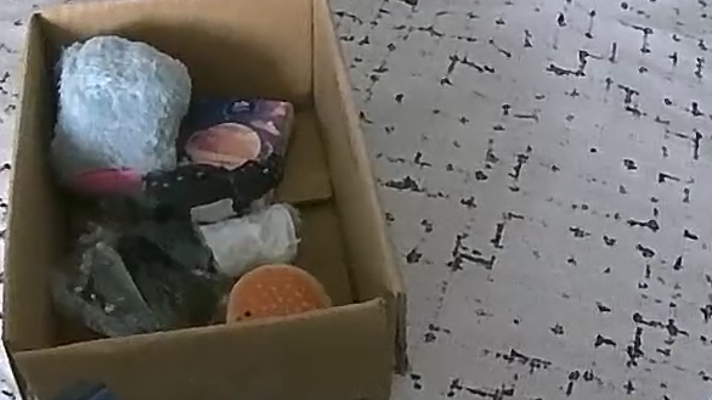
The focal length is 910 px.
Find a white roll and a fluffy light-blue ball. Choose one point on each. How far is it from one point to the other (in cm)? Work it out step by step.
White roll: pixel (252, 236), depth ≈ 41.1 cm
Fluffy light-blue ball: pixel (120, 103), depth ≈ 39.2 cm
Offset in the image plane ≈ 8.3 cm
Depth offset = 41.1 - 39.2 = 1.9 cm
Distance = √(offset in the image plane² + depth offset²) = √(8.3² + 1.9²) = 8.5 cm
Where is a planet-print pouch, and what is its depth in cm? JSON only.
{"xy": [238, 134], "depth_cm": 46.2}
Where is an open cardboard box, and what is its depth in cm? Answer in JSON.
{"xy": [209, 377], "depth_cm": 34.1}
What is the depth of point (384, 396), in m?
0.394
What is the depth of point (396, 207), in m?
0.477
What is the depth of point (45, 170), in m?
0.402
